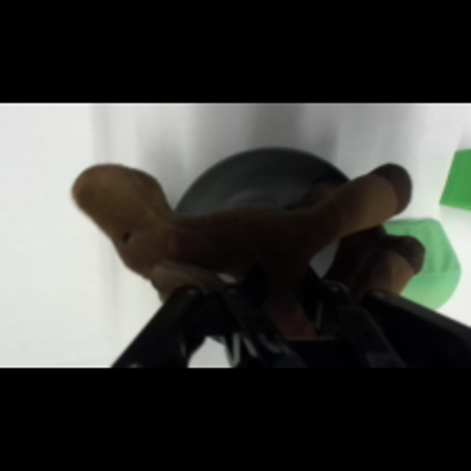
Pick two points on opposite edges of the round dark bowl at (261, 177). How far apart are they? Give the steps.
Actual size ≈ 12.1 cm
Opposite edges: (192, 184), (341, 172)
Size in pixels = √((341 - 192)² + (184 - 172)²) = 149 px
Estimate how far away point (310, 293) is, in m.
0.128
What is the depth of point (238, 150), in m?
0.254
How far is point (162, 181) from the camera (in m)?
0.256
